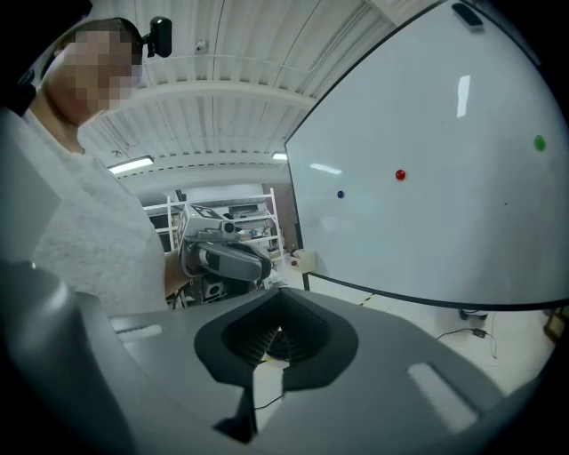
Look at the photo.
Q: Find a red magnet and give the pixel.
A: 400,176
